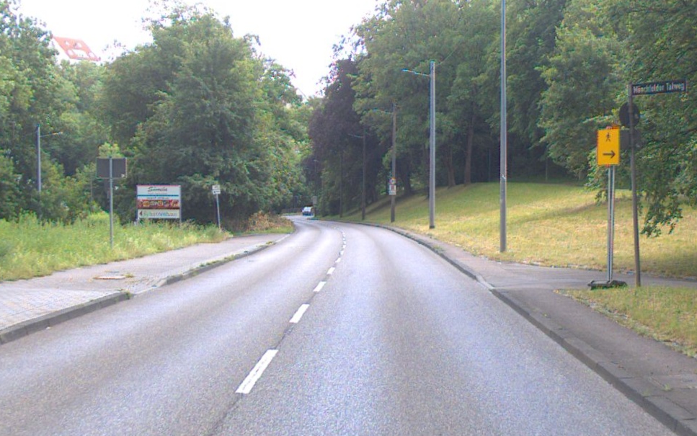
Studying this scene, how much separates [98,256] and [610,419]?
24897 mm

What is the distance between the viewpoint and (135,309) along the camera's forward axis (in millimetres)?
19251

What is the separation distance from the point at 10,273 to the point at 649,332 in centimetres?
1515

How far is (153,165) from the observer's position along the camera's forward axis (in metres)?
77.4

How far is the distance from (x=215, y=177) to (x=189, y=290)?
48265mm

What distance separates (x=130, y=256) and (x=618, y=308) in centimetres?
2073

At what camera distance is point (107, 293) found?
22419 millimetres

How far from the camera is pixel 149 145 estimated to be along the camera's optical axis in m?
78.3

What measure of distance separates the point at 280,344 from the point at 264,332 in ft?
4.65

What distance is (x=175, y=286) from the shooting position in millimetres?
25525

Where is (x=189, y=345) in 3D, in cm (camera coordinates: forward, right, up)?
(1378, -185, -142)

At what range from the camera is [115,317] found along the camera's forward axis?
17804 millimetres

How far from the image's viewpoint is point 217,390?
10.1m

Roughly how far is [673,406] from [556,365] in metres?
3.03

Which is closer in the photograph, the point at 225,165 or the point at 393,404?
the point at 393,404

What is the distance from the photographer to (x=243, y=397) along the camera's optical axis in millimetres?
9799

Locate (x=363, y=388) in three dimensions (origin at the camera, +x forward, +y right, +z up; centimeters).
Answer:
(1039, 13, -144)

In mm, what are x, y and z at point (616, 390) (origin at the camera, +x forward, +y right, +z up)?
(9827, 2286, -1409)

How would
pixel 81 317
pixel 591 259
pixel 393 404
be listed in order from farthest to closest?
1. pixel 591 259
2. pixel 81 317
3. pixel 393 404

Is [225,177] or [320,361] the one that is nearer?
[320,361]

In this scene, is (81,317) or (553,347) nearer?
(553,347)

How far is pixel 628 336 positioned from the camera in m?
13.1

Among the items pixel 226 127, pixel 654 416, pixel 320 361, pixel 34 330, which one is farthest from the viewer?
pixel 226 127
